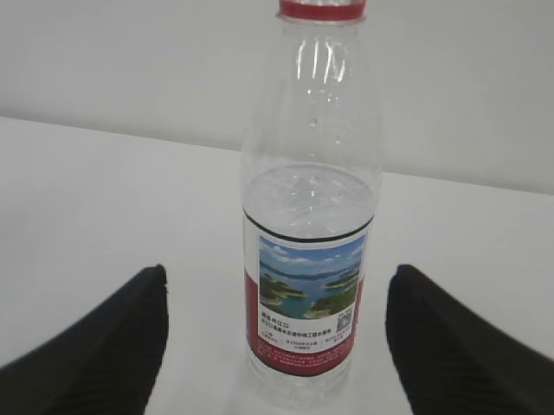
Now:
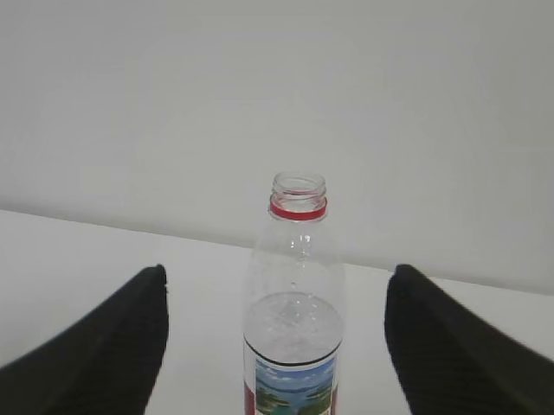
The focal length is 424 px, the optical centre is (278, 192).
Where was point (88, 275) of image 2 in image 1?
[69, 175]
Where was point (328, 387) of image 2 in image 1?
[354, 275]
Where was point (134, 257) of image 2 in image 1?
[122, 158]
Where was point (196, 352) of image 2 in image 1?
[192, 254]
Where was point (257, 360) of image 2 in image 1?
[261, 237]
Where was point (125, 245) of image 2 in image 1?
[111, 147]
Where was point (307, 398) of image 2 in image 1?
[327, 287]
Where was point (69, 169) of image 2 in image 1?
[42, 58]
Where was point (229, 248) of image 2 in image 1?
[230, 151]
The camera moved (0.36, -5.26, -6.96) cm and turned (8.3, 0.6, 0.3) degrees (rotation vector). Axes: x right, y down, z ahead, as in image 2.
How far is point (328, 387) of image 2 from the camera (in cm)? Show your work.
Same point in image 1: (354, 275)
Lens distortion: small
Without the rotation = (354, 275) rotated by (-8.3, -0.6, -0.3) degrees = (353, 340)
Parallax in y = 340 − 387 = -47 px
Pixels from centre = 340 − 192 = 148 px
Depth = (focal length × move down − pixels from centre × move ahead) / parallax = (424 × (-5.26) − 148 × (-6.96)) / (-47) = (-2230.24 − (-1030.08)) / (-47) = -1200.16 / (-47) = 25.5 cm
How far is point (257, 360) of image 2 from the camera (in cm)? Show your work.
Same point in image 1: (261, 237)
Lens distortion: small
Without the rotation = (261, 237) rotated by (-8.3, -0.6, -0.3) degrees = (256, 301)
Parallax in y = 301 − 360 = -59 px
Pixels from centre = 301 − 192 = 109 px
Depth = (focal length × move down − pixels from centre × move ahead) / parallax = (424 × (-5.26) − 109 × (-6.96)) / (-59) = (-2230.24 − (-758.64)) / (-59) = -1471.6 / (-59) = 24.9 cm
